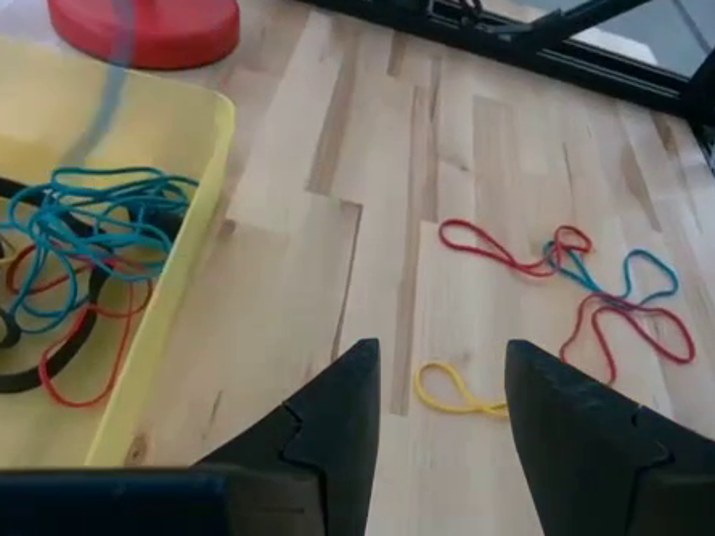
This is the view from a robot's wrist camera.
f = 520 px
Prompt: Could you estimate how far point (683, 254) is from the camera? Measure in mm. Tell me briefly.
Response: Point (683, 254) is at a depth of 427 mm.

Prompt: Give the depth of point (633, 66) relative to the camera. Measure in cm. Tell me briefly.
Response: The camera sees point (633, 66) at a depth of 59.6 cm.

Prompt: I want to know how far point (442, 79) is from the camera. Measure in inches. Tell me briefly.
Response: The camera is separated from point (442, 79) by 20.3 in.

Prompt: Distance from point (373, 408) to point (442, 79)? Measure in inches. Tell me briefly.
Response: From point (442, 79) to point (373, 408) it is 19.0 in.

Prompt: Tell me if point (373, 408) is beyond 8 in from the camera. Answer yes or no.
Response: no

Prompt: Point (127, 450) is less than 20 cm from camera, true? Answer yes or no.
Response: no

